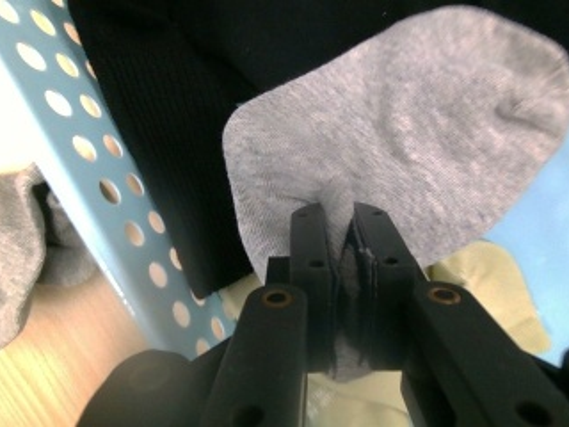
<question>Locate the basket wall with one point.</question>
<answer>(x=86, y=152)</answer>
